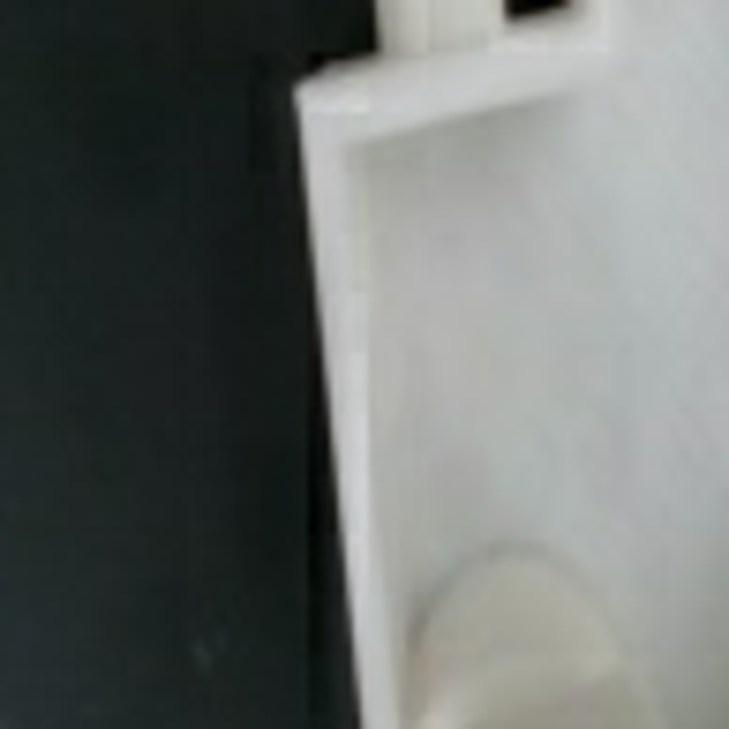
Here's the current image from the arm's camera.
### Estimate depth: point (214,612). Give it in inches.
approx. 6.4in

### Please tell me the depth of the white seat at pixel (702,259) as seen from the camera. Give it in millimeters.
approx. 151mm

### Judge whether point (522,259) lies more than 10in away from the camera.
no

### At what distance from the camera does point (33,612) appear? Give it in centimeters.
approx. 16.5cm

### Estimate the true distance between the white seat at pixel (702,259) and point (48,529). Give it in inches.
approx. 3.5in

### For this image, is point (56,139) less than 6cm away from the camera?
no

